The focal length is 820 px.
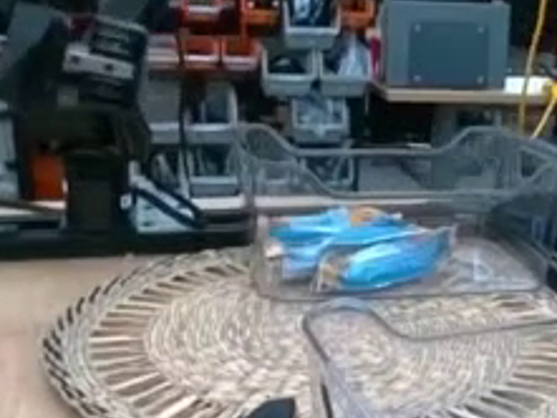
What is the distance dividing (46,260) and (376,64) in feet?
6.122

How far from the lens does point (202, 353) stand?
527 millimetres

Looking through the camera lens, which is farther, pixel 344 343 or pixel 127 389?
pixel 344 343

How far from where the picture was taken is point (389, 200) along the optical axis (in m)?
0.714

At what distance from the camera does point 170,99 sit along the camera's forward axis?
2511mm

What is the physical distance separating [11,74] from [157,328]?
0.633ft

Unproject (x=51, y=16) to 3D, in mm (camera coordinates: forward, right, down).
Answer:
(503, -130, -111)

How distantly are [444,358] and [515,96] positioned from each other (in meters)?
2.026

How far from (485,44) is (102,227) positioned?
195.0cm

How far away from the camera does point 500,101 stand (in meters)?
2.403

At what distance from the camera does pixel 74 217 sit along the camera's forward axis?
28.71 inches

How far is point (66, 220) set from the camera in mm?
732

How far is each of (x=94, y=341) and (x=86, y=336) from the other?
11mm

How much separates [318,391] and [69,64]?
305 millimetres

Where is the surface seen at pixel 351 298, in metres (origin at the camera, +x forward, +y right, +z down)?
(0.608, 0.056, 0.068)

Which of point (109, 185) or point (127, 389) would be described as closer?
point (127, 389)

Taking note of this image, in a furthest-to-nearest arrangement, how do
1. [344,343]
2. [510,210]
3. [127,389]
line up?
[510,210] > [344,343] > [127,389]

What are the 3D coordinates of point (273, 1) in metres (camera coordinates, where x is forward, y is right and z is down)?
(2.423, -0.006, -0.590)

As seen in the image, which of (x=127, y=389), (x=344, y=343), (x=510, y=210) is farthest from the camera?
(x=510, y=210)

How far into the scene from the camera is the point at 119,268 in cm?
69.9

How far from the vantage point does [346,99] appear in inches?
99.09

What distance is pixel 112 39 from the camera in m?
0.533
